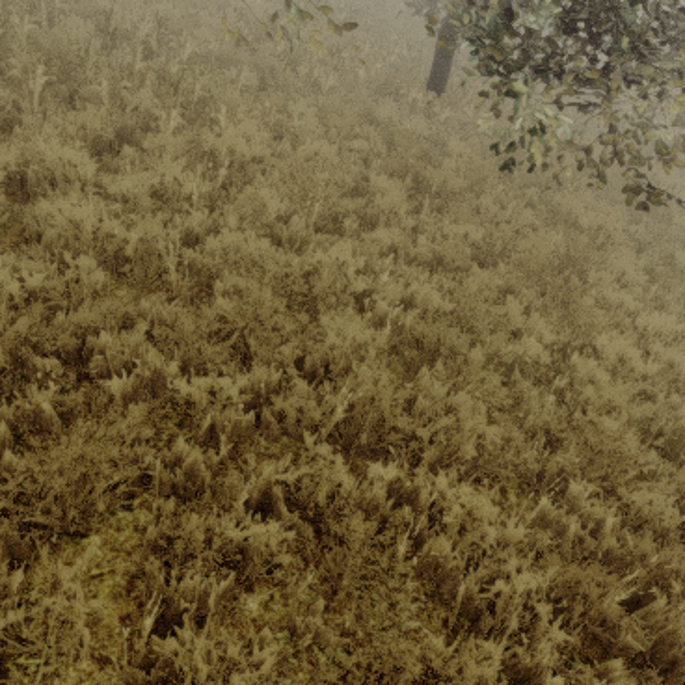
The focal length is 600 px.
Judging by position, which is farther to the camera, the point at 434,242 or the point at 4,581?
the point at 434,242

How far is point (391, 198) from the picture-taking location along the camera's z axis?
6.84 meters

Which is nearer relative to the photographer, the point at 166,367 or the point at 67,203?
the point at 166,367

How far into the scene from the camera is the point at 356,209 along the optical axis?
289 inches

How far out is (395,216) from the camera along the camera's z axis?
7.43 metres

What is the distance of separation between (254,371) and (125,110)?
4283 millimetres

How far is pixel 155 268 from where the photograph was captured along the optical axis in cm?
533

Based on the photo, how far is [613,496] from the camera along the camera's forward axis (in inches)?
181

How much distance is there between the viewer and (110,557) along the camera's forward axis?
340 cm

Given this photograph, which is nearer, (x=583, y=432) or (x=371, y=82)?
(x=583, y=432)

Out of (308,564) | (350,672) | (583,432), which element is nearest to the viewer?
(350,672)

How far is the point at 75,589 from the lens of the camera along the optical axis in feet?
8.53

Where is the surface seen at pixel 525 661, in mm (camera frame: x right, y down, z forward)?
(1001, 1720, 3163)

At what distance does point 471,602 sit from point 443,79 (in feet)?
35.5

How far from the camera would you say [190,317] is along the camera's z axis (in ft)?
13.7

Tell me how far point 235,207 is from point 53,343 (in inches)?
99.9

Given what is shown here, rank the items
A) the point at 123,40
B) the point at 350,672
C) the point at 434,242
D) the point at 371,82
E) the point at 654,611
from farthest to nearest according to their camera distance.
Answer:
1. the point at 371,82
2. the point at 123,40
3. the point at 434,242
4. the point at 654,611
5. the point at 350,672

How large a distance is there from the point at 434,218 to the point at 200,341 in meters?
4.43

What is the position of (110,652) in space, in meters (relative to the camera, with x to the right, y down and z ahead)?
(-1.09, 1.49, 3.03)

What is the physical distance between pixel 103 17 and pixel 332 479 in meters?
8.63

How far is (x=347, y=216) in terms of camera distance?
7.32 meters

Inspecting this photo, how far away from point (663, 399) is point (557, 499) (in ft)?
6.04

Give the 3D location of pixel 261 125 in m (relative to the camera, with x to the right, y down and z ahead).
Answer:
(-0.96, -2.69, 7.45)
